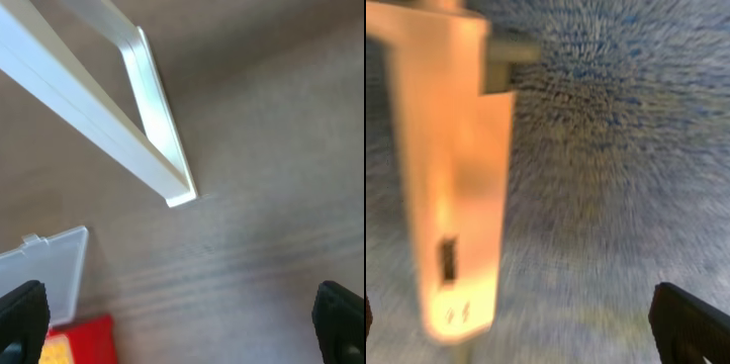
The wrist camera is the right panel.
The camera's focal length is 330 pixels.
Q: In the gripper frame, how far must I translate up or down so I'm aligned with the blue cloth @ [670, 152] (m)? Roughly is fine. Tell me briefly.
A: Looks like 0.03 m up.
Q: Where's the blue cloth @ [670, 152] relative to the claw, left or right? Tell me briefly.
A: Confirmed: right.
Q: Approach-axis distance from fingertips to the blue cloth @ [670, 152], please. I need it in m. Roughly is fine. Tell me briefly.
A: 0.04 m ahead.
